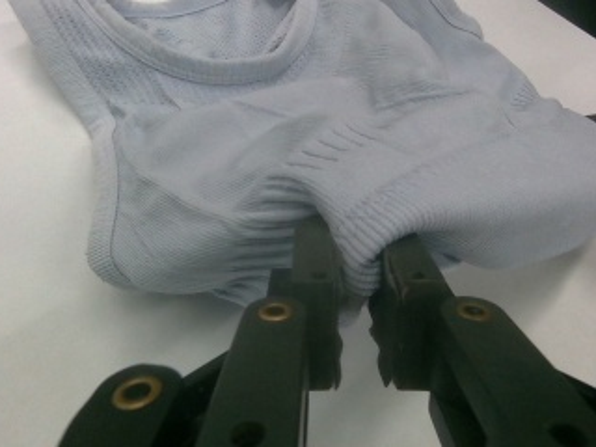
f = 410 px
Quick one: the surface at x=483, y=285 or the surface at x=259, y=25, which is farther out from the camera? the surface at x=259, y=25
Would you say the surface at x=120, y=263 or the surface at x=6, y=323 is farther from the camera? the surface at x=6, y=323
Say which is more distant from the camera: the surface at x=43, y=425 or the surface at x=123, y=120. the surface at x=123, y=120
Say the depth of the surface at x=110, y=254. roughly 13.1cm
